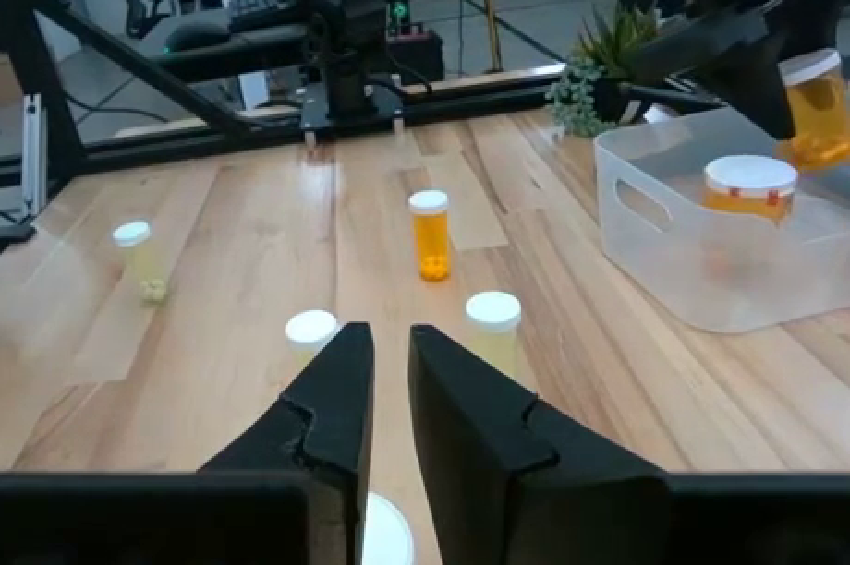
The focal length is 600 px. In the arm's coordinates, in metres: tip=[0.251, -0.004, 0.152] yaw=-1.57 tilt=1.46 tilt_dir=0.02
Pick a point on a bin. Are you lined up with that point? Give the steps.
Bin: at (714, 252)
Spot straight below the gripper: below the image
Error right in the image: about 0.171 m
Error up in the image: about 0.190 m
Image right, in the arm's axes = (cos(yaw), sin(yaw)) = (cos(-1.57), sin(-1.57)) = (0.001, -1.000)
Image up, in the arm's axes = (-sin(yaw), cos(yaw)) = (1.000, 0.001)
Move = error right * image right + error up * image up = 0.171 * (0.001, -1.000) + 0.190 * (1.000, 0.001) = (0.190, -0.171) m
Goal = tip + move = (0.251, -0.004) + (0.190, -0.171) = (0.441, -0.175) m
Length of the move = sqrt(0.190^2 + (-0.171)^2) = 0.256 m
Lined up (within 0.02 m)? 0.256 >= 0.02, so no
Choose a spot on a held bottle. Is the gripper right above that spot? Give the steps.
Held bottle: at (817, 98)
Spot straight below the gripper: below the image
Error right in the image: about 0.282 m
Error up in the image: about 0.289 m
Image right, in the arm's axes = (cos(yaw), sin(yaw)) = (cos(-1.57), sin(-1.57)) = (0.001, -1.000)
Image up, in the arm's axes = (-sin(yaw), cos(yaw)) = (1.000, 0.001)
Move = error right * image right + error up * image up = 0.282 * (0.001, -1.000) + 0.289 * (1.000, 0.001) = (0.289, -0.282) m
Goal = tip + move = (0.251, -0.004) + (0.289, -0.282) = (0.540, -0.286) m
Length of the move = sqrt(0.289^2 + (-0.282)^2) = 0.404 m
Lined up (within 0.02 m)? 0.404 >= 0.02, so no
